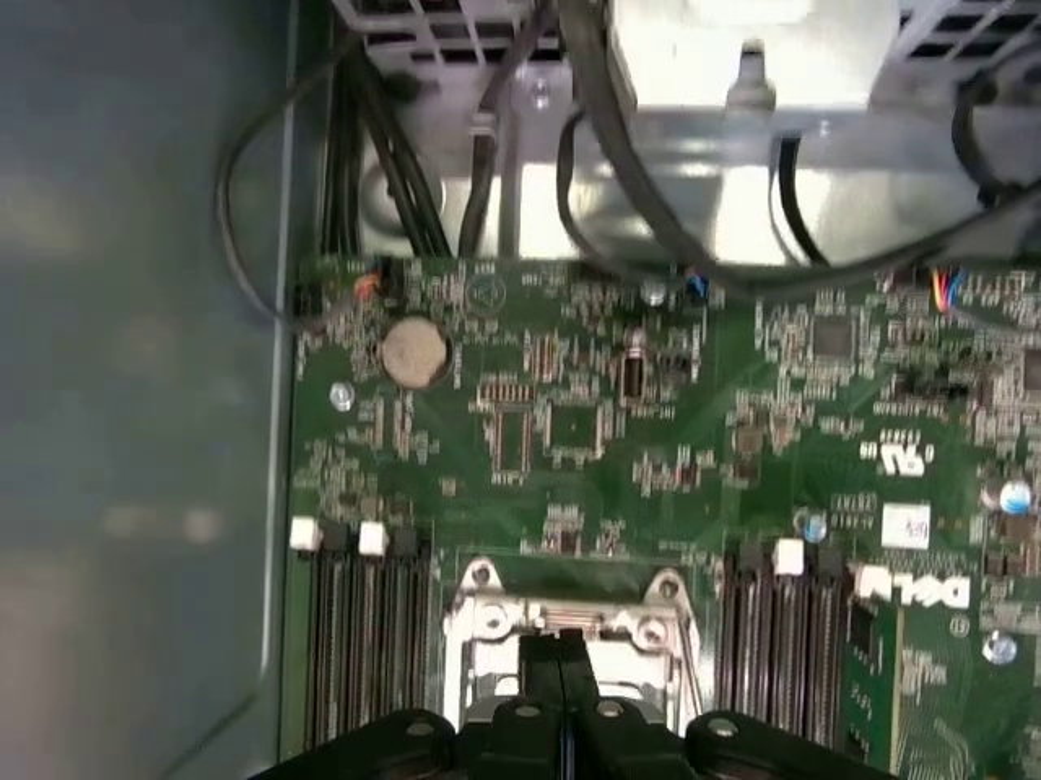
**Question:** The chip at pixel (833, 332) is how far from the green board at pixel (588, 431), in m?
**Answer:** 0.077 m.

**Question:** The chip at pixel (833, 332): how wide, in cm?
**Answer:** 1.2 cm.

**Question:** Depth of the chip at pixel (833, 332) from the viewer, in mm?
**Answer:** 186 mm.

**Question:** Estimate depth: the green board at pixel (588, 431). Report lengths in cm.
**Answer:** 19.4 cm.

